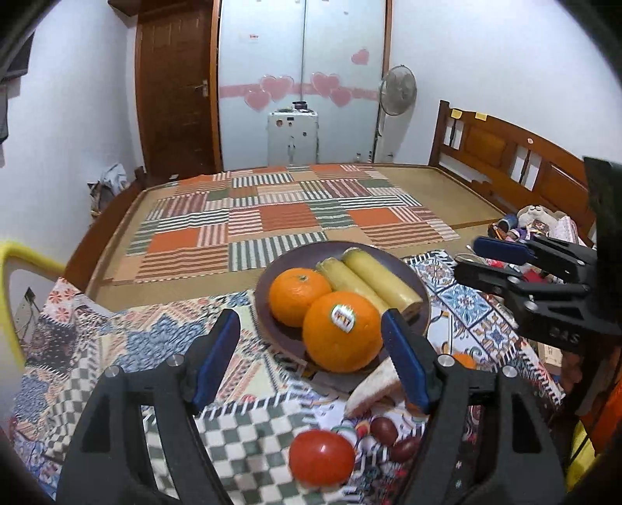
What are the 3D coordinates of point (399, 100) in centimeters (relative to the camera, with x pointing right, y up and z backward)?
(66.4, 113.6, -146.3)

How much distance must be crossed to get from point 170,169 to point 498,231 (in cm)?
291.8

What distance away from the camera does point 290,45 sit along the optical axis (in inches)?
55.94

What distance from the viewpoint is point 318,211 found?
2.803 ft

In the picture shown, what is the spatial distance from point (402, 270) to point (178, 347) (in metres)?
0.29

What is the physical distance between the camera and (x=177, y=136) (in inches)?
81.27

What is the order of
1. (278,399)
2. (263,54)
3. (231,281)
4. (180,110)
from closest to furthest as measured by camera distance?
(278,399)
(231,281)
(263,54)
(180,110)

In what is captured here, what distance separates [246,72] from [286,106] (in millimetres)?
469

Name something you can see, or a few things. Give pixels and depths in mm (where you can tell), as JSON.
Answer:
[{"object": "sticker", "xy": [343, 316], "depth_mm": 167}, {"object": "yellow chair", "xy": [23, 264]}, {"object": "red tomato", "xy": [322, 457]}, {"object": "patterned tablecloth", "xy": [117, 350], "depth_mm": 193}, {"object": "dark plate", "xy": [418, 283], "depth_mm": 271}]

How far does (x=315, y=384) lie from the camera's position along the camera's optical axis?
0.646ft

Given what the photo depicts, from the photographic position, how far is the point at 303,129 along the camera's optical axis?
5.122 ft

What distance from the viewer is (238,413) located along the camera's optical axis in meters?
0.17

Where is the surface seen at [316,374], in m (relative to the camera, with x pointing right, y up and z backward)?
(0.004, -0.118, -0.206)

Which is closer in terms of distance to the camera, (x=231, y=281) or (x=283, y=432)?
(x=283, y=432)

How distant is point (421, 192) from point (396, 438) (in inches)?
45.25

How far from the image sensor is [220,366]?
0.08 m

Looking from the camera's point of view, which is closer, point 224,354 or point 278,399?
point 224,354

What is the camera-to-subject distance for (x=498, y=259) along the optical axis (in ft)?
0.53
